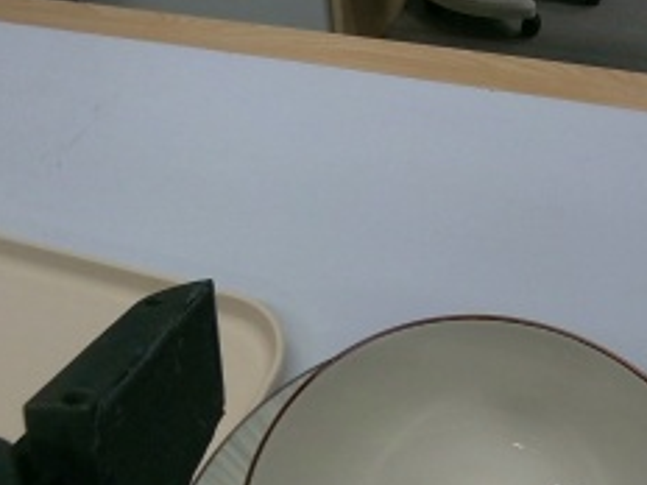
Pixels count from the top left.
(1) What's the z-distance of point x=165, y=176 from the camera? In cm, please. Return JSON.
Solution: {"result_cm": 35.9}
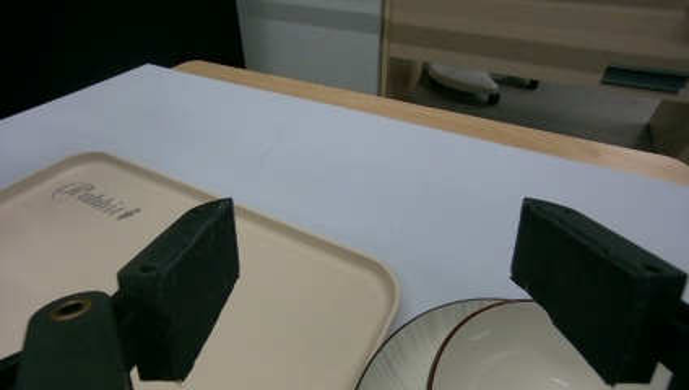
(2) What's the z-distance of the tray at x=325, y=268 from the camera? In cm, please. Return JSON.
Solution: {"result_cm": 26.6}
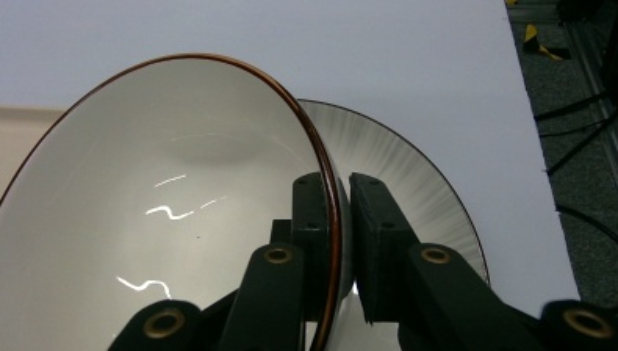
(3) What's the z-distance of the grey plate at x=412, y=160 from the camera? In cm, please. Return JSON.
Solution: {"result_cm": 16.3}
